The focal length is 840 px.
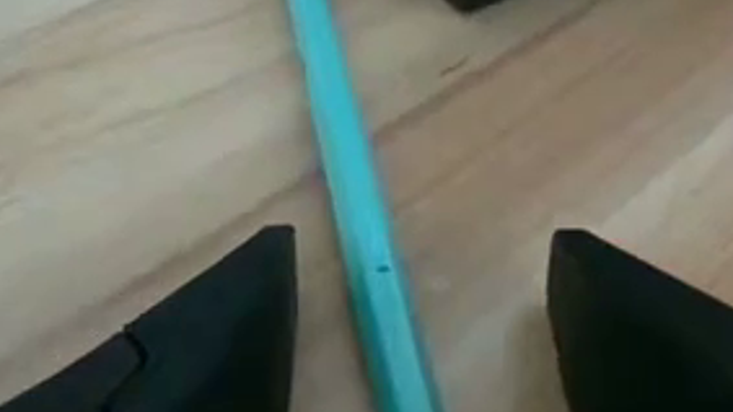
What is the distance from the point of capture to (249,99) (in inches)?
5.11

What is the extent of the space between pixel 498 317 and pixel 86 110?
2.64 inches

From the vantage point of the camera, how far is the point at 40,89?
0.413ft

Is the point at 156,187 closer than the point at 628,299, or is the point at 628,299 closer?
the point at 628,299

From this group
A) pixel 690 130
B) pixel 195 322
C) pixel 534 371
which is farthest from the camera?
pixel 690 130

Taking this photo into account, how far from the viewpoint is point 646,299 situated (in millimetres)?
86

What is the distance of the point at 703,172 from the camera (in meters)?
0.131

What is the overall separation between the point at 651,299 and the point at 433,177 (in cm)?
4.6

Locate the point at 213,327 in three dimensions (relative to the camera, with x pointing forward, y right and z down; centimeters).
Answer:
(7.8, -1.4, 1.1)

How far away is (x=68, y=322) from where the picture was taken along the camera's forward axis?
104 mm

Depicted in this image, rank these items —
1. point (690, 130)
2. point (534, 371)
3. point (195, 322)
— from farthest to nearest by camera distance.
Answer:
point (690, 130), point (534, 371), point (195, 322)

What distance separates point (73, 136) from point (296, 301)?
44 mm

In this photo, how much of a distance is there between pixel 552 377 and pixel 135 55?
8.0 centimetres

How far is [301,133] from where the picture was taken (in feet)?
0.417

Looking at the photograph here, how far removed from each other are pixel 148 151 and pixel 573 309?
6.3 cm

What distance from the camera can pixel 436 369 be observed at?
0.107m

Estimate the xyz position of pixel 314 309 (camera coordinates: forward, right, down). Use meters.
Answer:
(0.109, -0.007, 0.013)

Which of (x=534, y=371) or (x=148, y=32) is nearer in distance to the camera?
(x=534, y=371)

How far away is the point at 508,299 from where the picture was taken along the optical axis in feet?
0.375

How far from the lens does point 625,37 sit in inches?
5.86

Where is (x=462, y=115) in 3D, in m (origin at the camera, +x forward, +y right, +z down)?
(0.134, 0.015, -0.015)

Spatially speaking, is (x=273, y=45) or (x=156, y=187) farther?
(x=273, y=45)

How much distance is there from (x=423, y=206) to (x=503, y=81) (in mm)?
31
